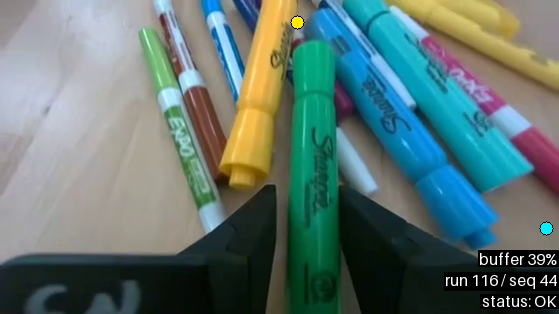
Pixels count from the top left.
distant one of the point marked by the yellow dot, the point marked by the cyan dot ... The point marked by the yellow dot
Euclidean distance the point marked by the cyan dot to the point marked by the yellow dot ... 152 millimetres
